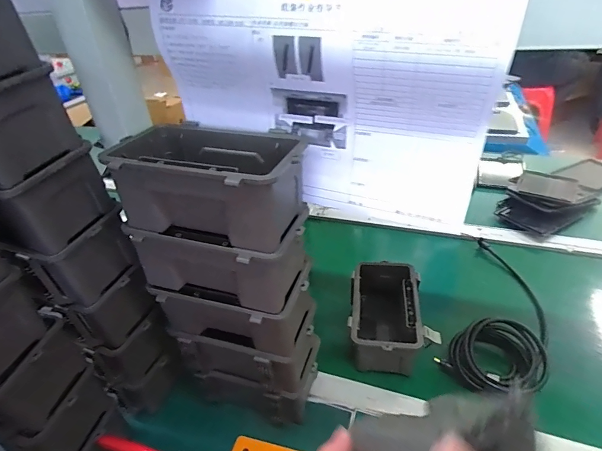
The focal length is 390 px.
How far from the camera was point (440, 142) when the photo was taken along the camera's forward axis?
13.42 inches

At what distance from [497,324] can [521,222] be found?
1.176 feet

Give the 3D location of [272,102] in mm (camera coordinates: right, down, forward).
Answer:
(-27, -119, 374)

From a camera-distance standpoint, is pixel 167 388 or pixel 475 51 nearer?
pixel 475 51

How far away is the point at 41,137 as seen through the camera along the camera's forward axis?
37.2 centimetres

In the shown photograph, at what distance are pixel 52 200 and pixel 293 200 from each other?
22.7 centimetres

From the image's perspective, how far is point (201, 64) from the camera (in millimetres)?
359

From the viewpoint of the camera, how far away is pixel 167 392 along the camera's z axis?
55.1 cm

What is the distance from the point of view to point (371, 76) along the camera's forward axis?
312 millimetres

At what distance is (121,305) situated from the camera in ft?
1.464

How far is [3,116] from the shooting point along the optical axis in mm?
293

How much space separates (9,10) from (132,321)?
33.6 centimetres

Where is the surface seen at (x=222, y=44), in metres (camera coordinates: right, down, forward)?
(-0.069, -0.159, 0.339)

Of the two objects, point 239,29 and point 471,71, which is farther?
point 239,29

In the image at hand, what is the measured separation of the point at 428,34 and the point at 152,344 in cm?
47.6

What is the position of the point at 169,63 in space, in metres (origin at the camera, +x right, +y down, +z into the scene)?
(-0.125, -0.154, 0.367)

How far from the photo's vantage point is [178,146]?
416 mm

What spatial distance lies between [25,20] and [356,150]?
0.316 m

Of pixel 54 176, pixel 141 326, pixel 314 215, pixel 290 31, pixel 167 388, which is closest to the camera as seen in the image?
pixel 290 31

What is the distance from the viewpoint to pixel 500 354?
565mm

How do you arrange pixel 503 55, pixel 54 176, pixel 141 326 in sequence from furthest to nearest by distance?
1. pixel 141 326
2. pixel 54 176
3. pixel 503 55

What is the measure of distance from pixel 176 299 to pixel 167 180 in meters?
0.154

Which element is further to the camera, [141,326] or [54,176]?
[141,326]
